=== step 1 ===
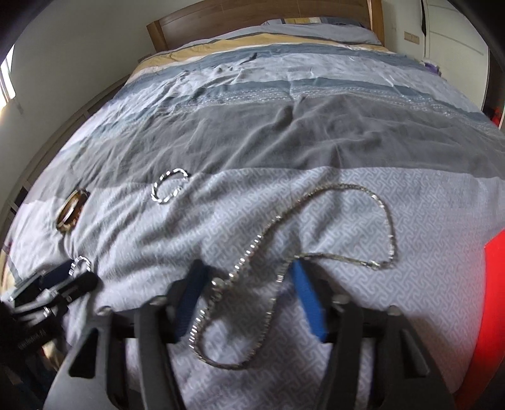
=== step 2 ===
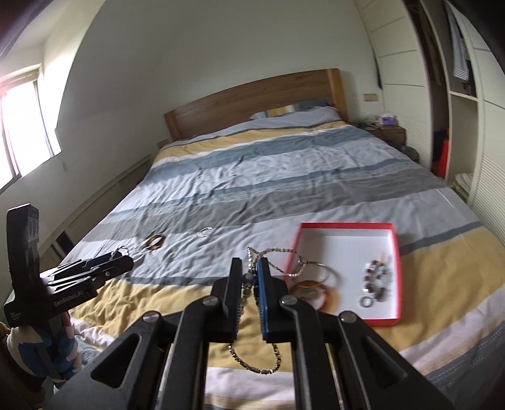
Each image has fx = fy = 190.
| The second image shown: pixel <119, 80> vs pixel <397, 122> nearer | Pixel <397, 122>. |
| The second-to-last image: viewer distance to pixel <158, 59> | 84.9 centimetres. |
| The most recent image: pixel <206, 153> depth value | 140.4 centimetres. |
